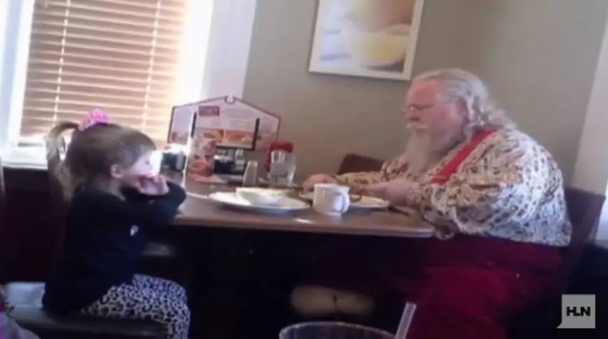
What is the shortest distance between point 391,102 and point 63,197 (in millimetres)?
1495

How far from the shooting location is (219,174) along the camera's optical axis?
2.84m

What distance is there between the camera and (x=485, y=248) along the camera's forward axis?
101 inches

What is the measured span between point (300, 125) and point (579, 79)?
105cm

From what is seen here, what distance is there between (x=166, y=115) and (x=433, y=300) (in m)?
1.21

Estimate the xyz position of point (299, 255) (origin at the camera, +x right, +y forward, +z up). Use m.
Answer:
(-0.02, 2.88, -0.29)

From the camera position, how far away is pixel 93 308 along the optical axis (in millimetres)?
2098

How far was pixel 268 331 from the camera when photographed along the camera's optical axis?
3084 millimetres

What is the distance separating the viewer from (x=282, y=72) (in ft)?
10.2

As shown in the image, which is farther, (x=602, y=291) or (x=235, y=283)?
(x=602, y=291)

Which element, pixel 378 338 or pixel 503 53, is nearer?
pixel 378 338

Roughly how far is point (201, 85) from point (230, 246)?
3.02 ft

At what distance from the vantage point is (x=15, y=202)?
287 centimetres

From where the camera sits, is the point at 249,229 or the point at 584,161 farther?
the point at 584,161

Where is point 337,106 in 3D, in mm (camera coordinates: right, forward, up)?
(126, 3199, 237)

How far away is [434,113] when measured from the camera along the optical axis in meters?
2.76

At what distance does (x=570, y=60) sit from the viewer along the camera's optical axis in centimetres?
318

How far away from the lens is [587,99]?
3143 mm

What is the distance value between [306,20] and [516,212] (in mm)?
1089

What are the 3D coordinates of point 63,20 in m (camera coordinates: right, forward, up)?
(-0.82, 2.91, 0.51)

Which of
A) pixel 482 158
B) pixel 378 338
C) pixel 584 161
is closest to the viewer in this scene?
pixel 378 338

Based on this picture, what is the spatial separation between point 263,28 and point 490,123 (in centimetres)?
88

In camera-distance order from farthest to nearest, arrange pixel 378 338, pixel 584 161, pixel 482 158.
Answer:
pixel 584 161 > pixel 482 158 > pixel 378 338
